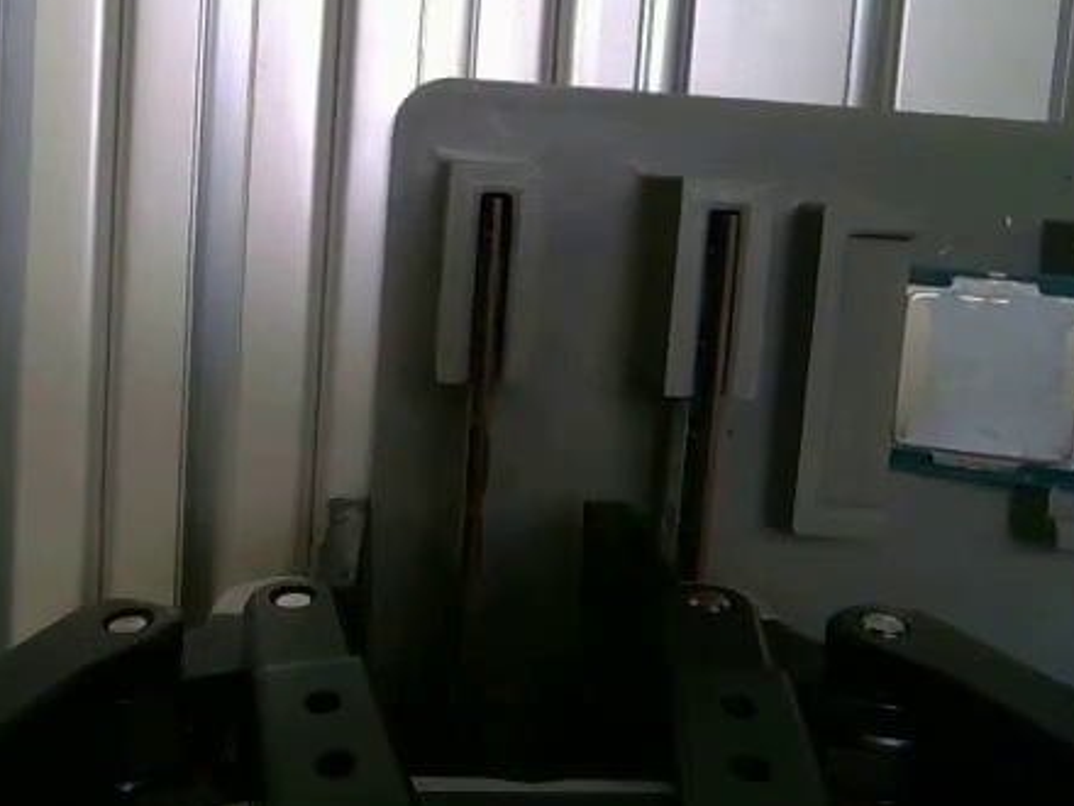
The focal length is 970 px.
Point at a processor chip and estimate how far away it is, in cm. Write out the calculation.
Position in the image: (1001, 382)
Endpoints: (993, 483), (1013, 276)
Apparent span = sqrt((1013 - 993)**2 + (483 - 276)**2) = 208 px
Real span ~ 3.7 cm
Distance from the camera = focal length * real span / apparent span = 970 * 3.7 / 208 = 17.3 cm
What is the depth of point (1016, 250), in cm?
17.2
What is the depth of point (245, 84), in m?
0.175
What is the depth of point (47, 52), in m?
0.174
